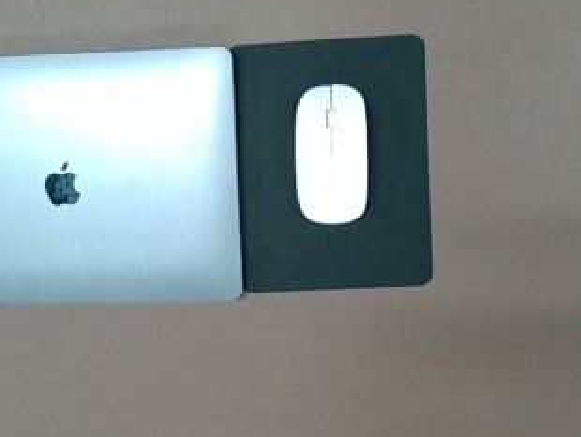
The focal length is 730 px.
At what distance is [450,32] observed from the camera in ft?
1.932

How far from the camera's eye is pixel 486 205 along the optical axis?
1.976ft

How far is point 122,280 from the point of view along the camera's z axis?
2.057ft

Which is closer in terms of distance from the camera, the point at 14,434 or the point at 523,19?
the point at 523,19

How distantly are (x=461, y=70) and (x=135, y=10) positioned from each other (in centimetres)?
27.4

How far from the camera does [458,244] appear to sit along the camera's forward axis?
60.8 cm

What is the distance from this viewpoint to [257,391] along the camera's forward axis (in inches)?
25.03

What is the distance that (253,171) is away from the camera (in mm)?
613

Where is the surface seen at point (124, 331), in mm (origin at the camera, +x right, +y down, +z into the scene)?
(-145, 99, 639)

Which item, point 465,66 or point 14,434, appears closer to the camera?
point 465,66

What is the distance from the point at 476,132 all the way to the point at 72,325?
38.6 cm

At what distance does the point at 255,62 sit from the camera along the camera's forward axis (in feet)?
1.978

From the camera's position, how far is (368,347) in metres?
0.624

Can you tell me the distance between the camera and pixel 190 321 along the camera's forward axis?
0.633 m

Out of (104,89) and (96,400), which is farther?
(96,400)

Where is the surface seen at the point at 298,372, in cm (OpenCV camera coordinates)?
(0.8, 13.4, 63.1)

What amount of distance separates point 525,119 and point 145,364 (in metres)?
0.387

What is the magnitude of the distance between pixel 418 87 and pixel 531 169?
11.5 cm

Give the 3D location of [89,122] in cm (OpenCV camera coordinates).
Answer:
(-16.8, -8.0, 61.1)

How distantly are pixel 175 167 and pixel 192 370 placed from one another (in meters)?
0.178

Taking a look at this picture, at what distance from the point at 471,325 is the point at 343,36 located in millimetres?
265
